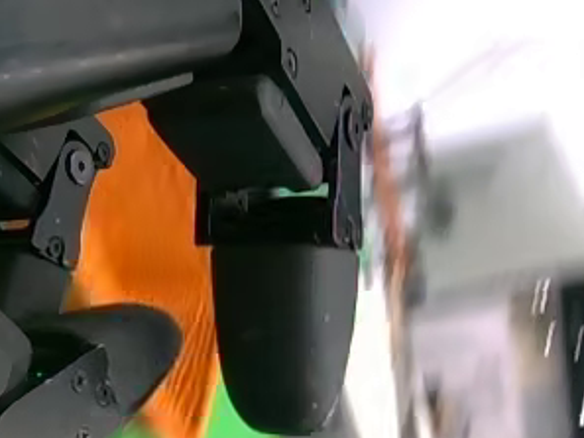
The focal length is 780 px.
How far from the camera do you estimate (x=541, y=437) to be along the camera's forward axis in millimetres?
4730

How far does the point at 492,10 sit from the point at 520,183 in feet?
2.285

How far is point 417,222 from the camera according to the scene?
169.7 centimetres

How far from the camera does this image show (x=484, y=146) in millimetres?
1816

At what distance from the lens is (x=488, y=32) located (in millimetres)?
2206

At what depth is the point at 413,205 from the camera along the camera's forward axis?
5.659ft

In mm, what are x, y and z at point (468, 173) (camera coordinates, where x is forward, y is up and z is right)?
(1752, 99, 393)

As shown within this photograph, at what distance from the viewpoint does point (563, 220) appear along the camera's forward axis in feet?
5.181

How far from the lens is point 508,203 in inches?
64.80

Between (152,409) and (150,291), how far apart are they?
0.146 metres

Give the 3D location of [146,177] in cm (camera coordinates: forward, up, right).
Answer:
(55.4, 2.9, -10.5)

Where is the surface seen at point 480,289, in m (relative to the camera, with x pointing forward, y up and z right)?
(1.488, -0.136, 0.359)

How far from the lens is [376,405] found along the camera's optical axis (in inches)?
62.50

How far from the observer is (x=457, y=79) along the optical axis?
228.2 cm
